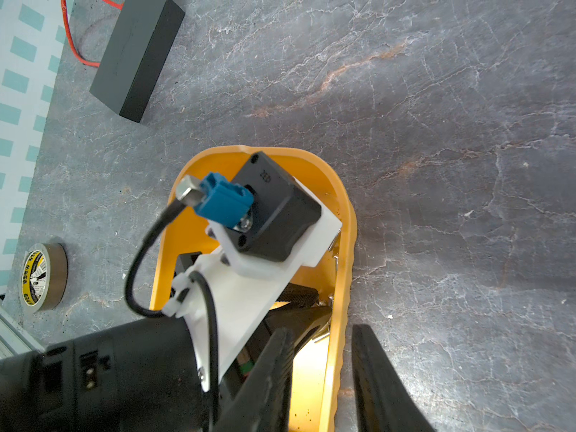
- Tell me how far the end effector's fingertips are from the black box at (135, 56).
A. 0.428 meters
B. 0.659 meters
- A.
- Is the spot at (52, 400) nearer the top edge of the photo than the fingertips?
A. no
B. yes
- A.
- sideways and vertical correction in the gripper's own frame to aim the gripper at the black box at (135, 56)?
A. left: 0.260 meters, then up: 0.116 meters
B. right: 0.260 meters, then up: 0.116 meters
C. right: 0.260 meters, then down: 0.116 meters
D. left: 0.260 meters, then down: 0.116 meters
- A.
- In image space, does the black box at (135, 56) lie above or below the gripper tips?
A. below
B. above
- B.
